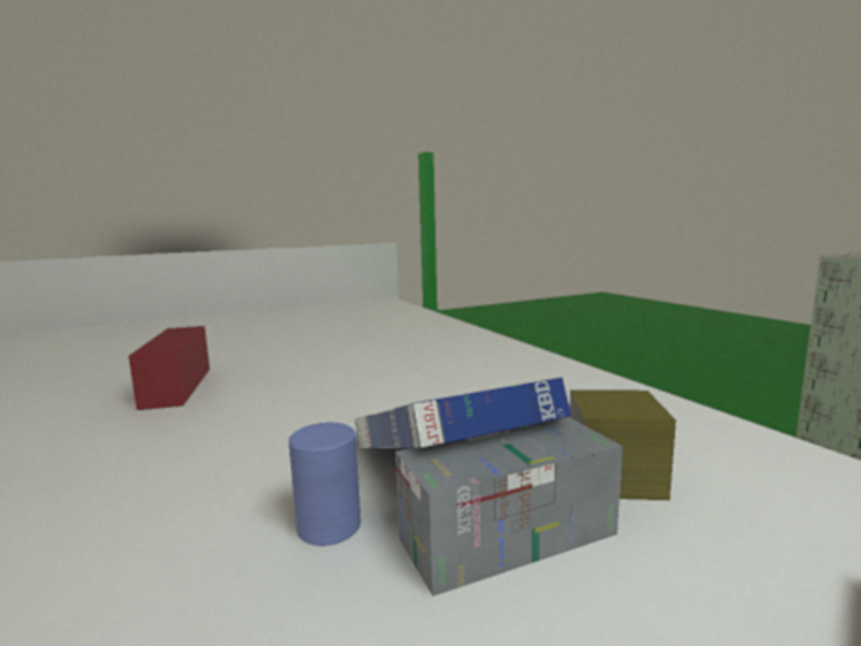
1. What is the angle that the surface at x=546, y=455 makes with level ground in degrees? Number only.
0
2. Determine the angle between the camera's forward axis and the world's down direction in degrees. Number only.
78
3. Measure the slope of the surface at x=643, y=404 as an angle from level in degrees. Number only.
0
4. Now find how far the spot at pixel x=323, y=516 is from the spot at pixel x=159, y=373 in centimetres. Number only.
24.3
